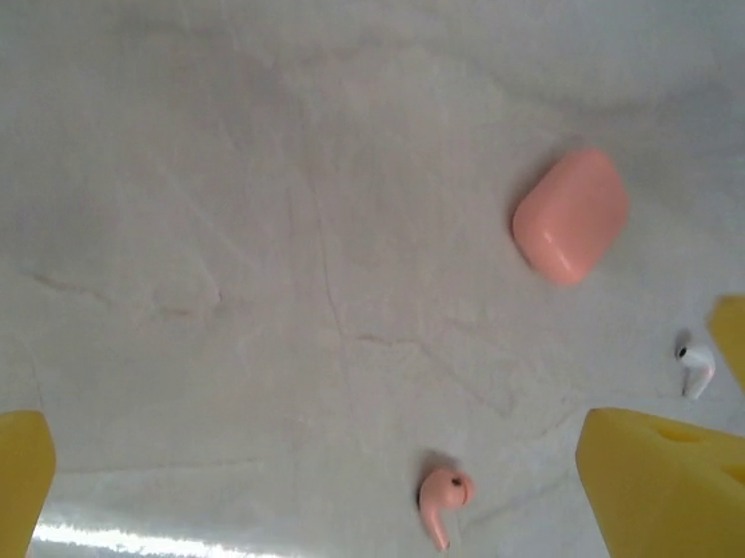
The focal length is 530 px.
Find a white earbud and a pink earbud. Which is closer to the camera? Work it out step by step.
White earbud: pixel (694, 370), depth ≈ 28.5 cm
Pink earbud: pixel (441, 505), depth ≈ 20.1 cm
Depths: 20.1 < 28.5
Closer: pink earbud
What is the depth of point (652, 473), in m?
0.076
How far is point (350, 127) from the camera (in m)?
0.194
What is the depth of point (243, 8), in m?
0.175
